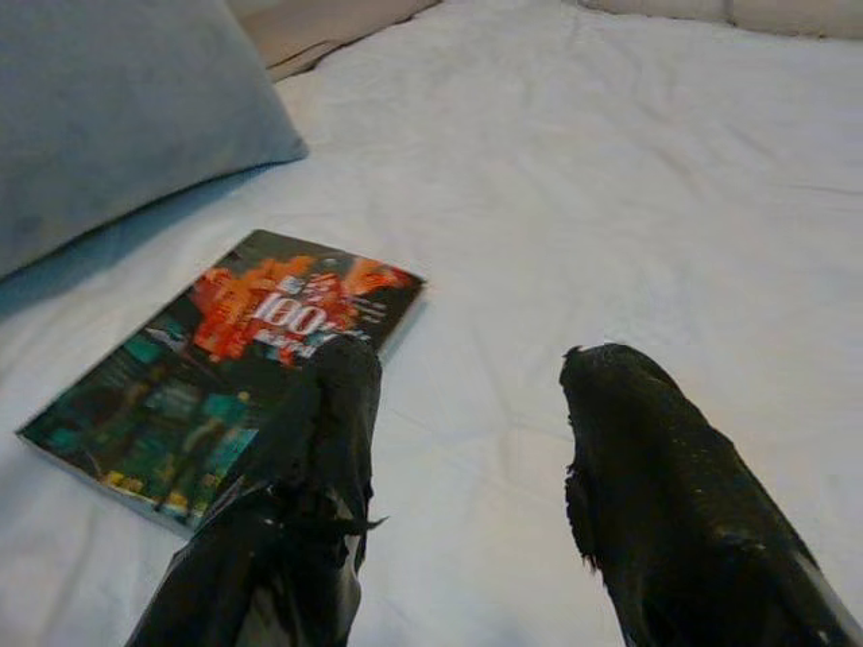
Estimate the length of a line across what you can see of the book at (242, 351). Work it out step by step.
Real size ≈ 19.8 cm
Edge pixels: (99, 486), (347, 253)
Size in pixels = √((347 - 99)² + (486 - 253)²) = 340 px
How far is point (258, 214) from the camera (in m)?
0.44
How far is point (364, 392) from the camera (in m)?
0.09
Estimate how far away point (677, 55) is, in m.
0.76
